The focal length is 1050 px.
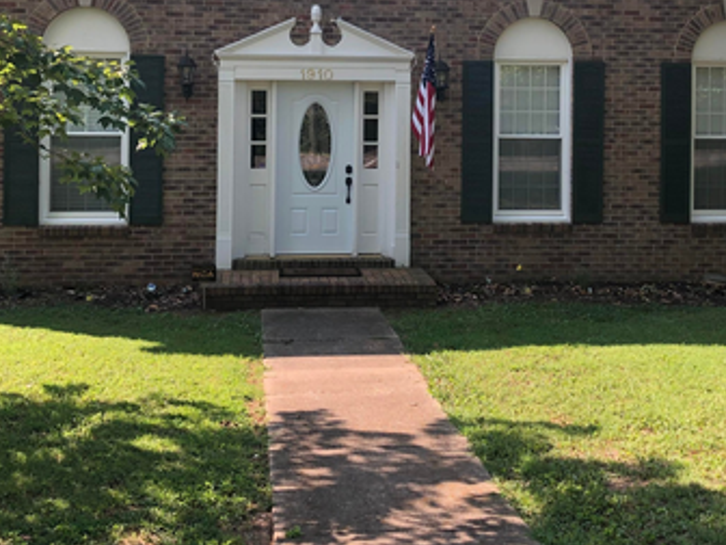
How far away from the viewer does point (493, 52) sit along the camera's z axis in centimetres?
1207

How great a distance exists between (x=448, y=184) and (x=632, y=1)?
10.2 ft

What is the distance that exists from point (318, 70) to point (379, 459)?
6.81 meters

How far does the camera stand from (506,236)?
12.3 meters

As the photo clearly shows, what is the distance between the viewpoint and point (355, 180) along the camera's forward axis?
1229 cm

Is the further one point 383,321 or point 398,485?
point 383,321

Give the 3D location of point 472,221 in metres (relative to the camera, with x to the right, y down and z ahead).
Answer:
(1.28, -0.60, 12.23)

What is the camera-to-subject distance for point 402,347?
9.05 meters

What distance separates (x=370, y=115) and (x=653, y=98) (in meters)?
3.39

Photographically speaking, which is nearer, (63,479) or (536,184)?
(63,479)

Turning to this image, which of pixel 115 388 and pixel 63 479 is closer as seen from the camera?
pixel 63 479

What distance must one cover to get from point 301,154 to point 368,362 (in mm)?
4437

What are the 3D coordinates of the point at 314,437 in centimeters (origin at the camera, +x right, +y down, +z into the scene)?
(-28, 97, 633)

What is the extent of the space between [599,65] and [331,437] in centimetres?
734

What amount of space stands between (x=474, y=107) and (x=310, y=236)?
244cm

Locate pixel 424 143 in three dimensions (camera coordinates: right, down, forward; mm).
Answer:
(672, -1401, 11360)

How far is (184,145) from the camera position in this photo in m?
11.9

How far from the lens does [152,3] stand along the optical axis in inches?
460

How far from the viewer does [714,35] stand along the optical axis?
1232cm

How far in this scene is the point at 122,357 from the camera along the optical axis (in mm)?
8632

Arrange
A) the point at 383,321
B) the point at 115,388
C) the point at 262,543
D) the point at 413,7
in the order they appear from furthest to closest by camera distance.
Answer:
the point at 413,7 > the point at 383,321 > the point at 115,388 > the point at 262,543

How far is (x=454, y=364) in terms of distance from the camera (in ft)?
27.3

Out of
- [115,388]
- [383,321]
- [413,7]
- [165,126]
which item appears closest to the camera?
[165,126]
